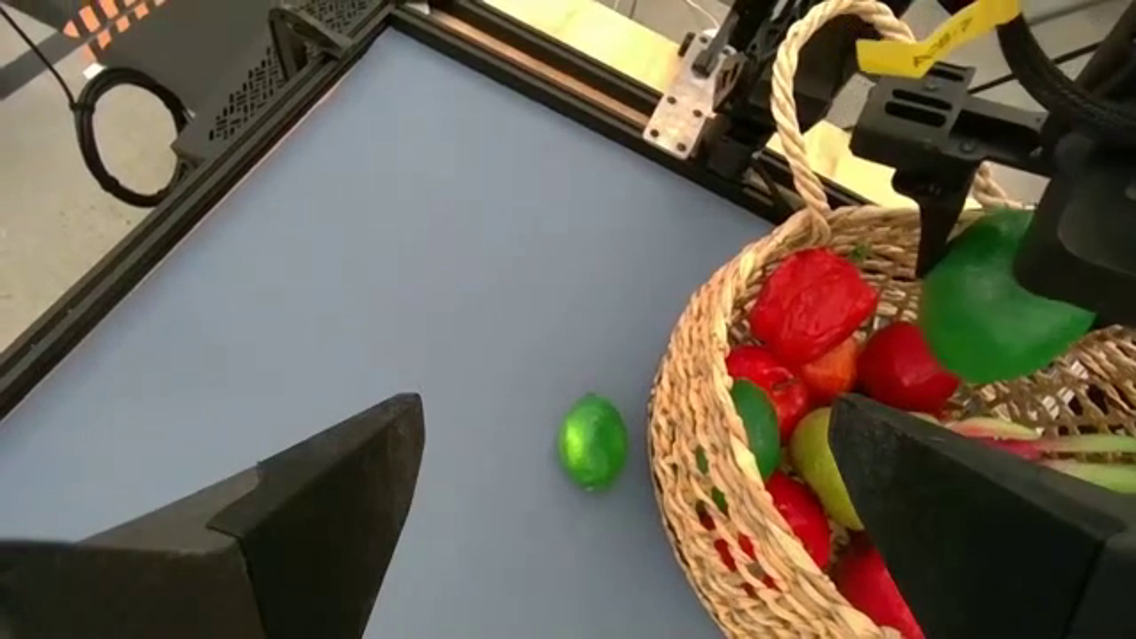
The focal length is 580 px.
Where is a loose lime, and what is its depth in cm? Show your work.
Position in the image: (595, 441)
Edge pixels: (593, 393), (593, 490)
Size in pixels = 490 - 393 = 97 px
Real size ~ 7.0 cm
Distance = focal length * real size / size in pixels = 580 * 7.0 / 97 = 41.9 cm
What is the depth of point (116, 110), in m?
1.365
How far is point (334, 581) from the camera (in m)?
0.076
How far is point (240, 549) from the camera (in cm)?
5.8
